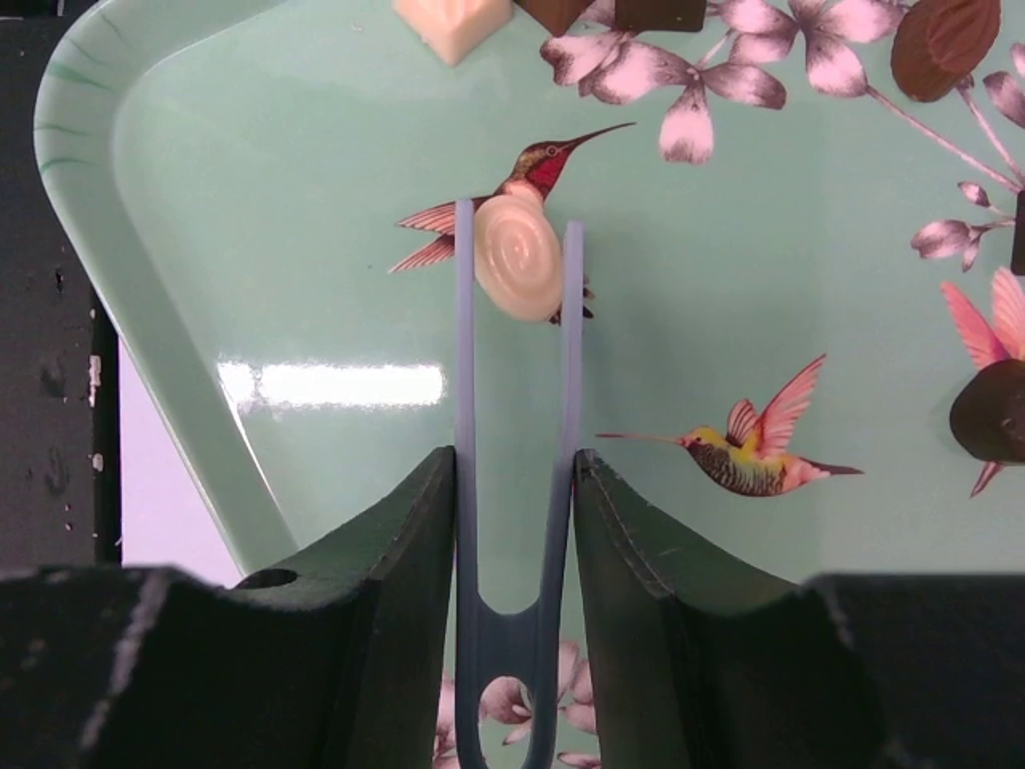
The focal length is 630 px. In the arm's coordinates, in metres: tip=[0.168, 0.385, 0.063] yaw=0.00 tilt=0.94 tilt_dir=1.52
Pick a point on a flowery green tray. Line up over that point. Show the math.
Flowery green tray: pixel (798, 225)
Where the gripper would land: (506, 450)
Offset right in the image ≈ 0.091 m
Offset up in the image ≈ 0.071 m
Image right, in the arm's axes = (cos(yaw), sin(yaw)) = (cos(0.00), sin(0.00)) = (1.000, 0.000)
Image up, in the arm's axes = (-sin(yaw), cos(yaw)) = (0.000, 1.000)
Move = offset right · image right + offset up · image up = 0.091 · (1.000, 0.000) + 0.071 · (0.000, 1.000) = (0.091, 0.071) m
Target = tip + move = (0.168, 0.385) + (0.091, 0.071) = (0.259, 0.456) m
Length of the move = √(0.091² + 0.071²) = 0.115 m
Lined up to begin with (within 0.02 m)? 0.115 ≥ 0.02, so no
